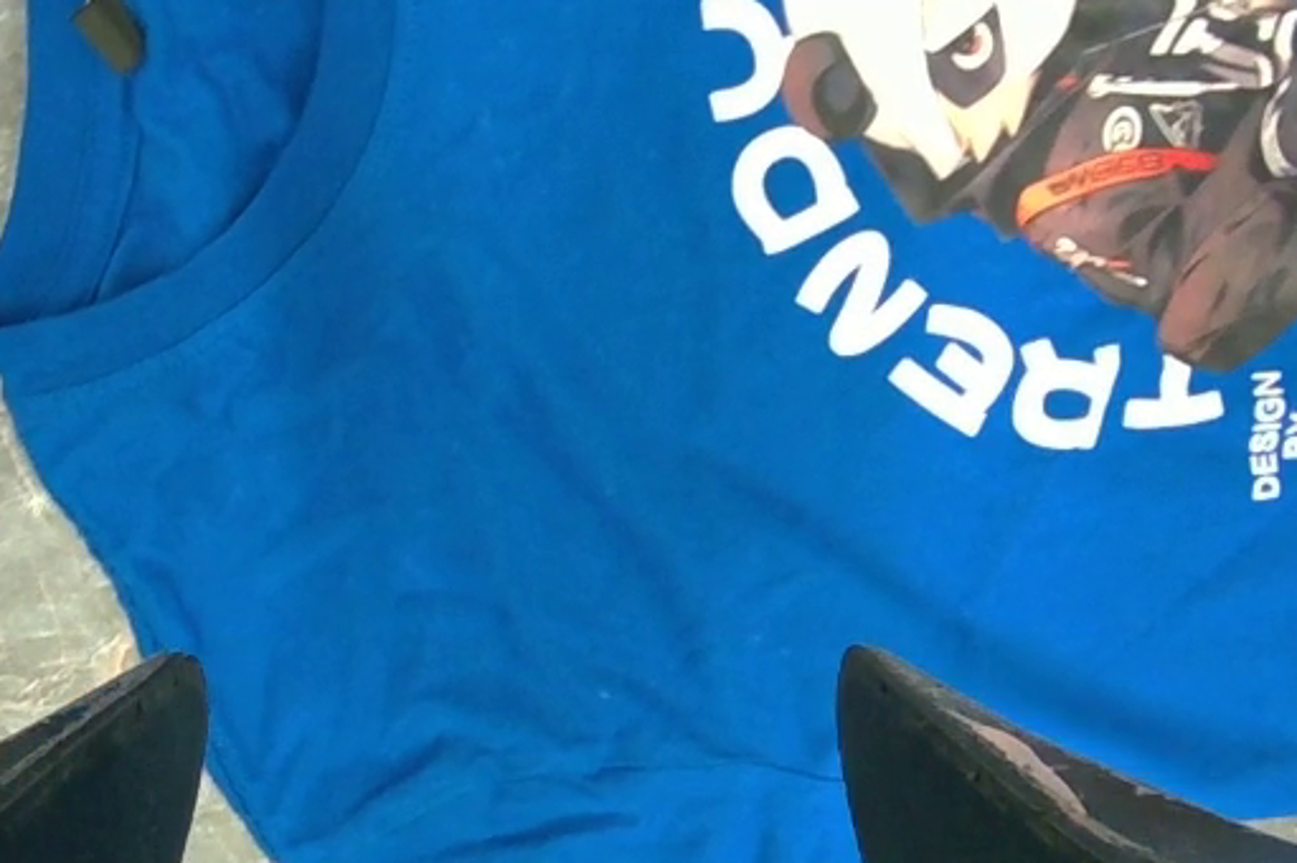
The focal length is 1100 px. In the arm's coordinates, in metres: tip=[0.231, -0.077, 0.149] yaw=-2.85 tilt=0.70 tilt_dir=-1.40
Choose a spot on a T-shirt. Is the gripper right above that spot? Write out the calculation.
T-shirt: at (658, 310)
Going straight down, the gripper lands at: (469, 510)
Gap right in the picture: about 0.048 m
Gap up in the picture: about 0.050 m
Picture right, in the arm's axes = (cos(yaw), sin(yaw)) = (cos(-2.85), sin(-2.85)) = (-0.958, -0.287)
Picture up, in the arm's axes = (-sin(yaw), cos(yaw)) = (0.287, -0.958)
Move = gap right * picture right + gap up * picture up = 0.048 * (-0.958, -0.287) + 0.050 * (0.287, -0.958) = (-0.032, -0.062) m
Target = tip + move = (0.231, -0.077) + (-0.032, -0.062) = (0.199, -0.139) m
Length of the move = sqrt((-0.032)^2 + (-0.062)^2) = 0.070 m
Lined up (within 0.02 m)? 0.070 >= 0.02, so no
